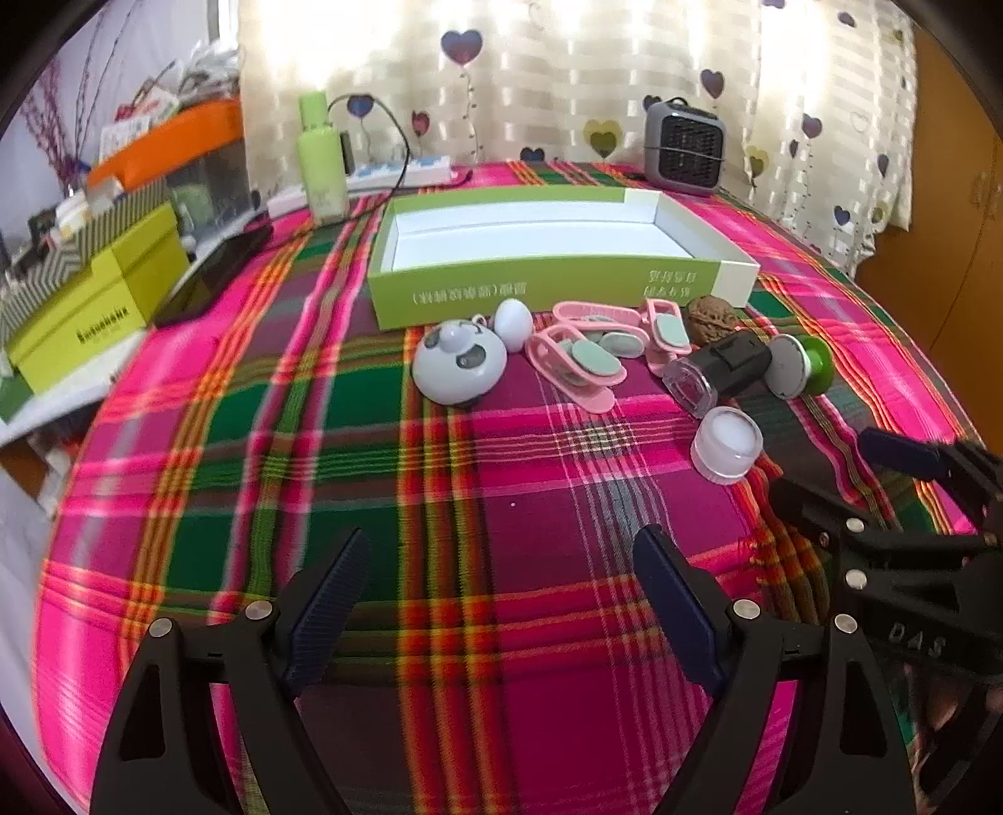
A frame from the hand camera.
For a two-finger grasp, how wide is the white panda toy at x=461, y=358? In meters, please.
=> Looks like 0.04 m.
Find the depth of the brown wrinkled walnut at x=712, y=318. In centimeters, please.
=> Depth: 18 cm.
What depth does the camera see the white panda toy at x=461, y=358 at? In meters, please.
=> Looks like 0.16 m.
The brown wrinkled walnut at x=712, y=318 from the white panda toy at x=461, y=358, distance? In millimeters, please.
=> About 133 mm apart.
